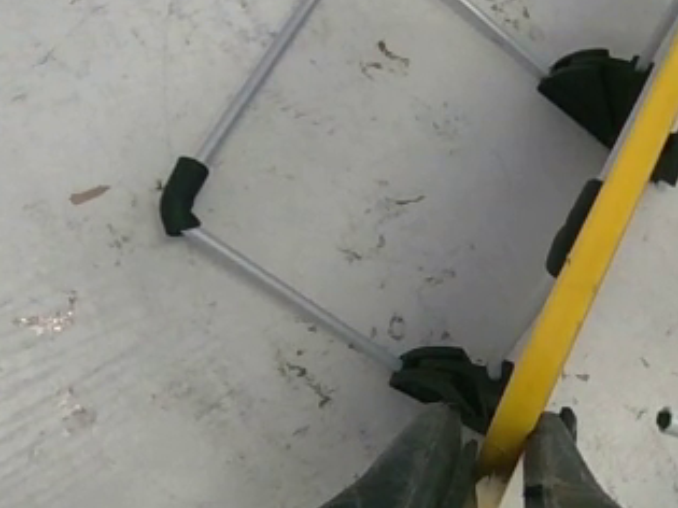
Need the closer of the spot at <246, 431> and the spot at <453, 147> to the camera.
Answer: The spot at <246, 431>, by the look of it.
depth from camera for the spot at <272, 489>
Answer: Somewhere near 31.7 cm.
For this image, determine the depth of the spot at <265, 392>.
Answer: 32.5 cm from the camera.
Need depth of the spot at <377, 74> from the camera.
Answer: Roughly 37.2 cm.
